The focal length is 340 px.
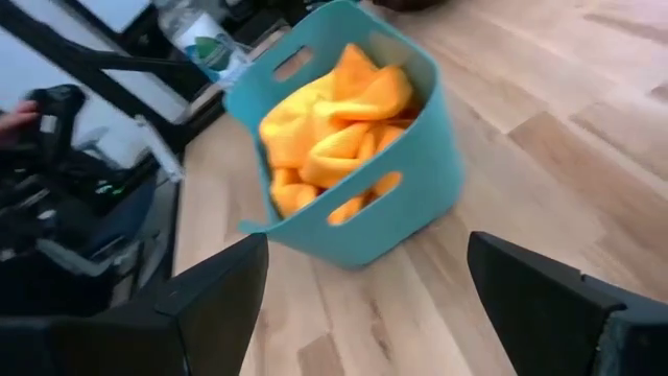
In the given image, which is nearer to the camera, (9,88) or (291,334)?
(291,334)

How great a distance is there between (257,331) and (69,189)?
0.661 m

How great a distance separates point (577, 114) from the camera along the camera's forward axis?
0.284 meters

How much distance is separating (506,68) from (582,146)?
0.423ft

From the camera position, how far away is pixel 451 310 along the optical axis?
255mm

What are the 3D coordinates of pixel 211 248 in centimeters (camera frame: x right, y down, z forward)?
(-18.2, 8.3, 47.6)

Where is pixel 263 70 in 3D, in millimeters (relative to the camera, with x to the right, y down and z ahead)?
(-96, -147, 421)

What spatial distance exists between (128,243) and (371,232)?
6.341 ft

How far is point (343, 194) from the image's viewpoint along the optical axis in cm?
22.2

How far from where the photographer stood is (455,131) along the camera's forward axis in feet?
1.140

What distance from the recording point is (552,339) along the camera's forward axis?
0.230 ft

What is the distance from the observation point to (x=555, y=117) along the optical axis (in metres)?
0.293

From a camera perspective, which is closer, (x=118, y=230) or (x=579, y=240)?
(x=579, y=240)

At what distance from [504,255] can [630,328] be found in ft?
0.109

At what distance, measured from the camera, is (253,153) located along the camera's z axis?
1.831 ft

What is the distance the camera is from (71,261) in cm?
176.1

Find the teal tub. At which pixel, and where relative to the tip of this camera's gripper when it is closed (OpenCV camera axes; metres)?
(419,157), offset (0.042, -0.040, 0.118)

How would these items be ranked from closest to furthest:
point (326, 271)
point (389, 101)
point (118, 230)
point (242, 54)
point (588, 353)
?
point (588, 353) < point (389, 101) < point (326, 271) < point (242, 54) < point (118, 230)
